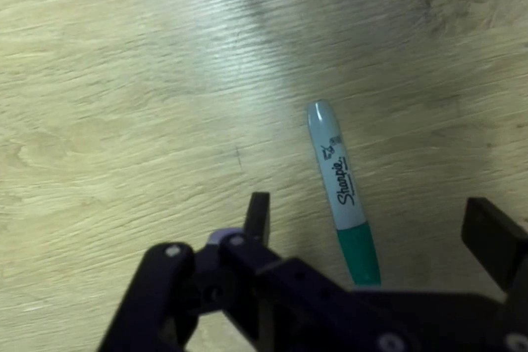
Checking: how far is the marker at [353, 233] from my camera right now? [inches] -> 9.7
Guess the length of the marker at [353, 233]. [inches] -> 5.2
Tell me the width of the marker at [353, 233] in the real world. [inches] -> 0.8
